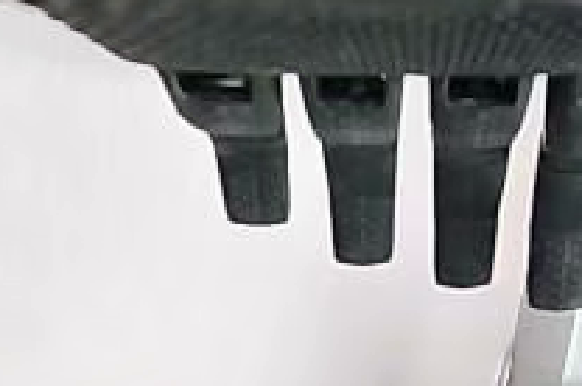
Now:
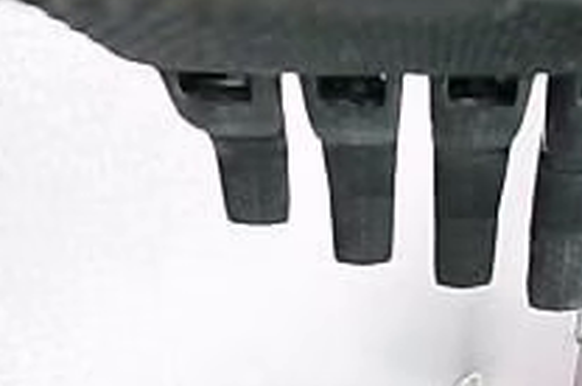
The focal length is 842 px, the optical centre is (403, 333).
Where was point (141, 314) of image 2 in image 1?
out of view
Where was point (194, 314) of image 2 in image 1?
out of view
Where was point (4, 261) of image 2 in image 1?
out of view
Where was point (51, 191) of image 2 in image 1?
out of view
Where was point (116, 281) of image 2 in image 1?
out of view
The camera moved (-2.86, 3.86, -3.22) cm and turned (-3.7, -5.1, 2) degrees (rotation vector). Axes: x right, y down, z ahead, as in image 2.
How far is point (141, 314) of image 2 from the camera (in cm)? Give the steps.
In image 1: out of view, so can't triangulate
Depth ≈ 104.8 cm
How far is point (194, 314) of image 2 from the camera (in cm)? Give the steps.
In image 1: out of view, so can't triangulate
Depth ≈ 114.3 cm
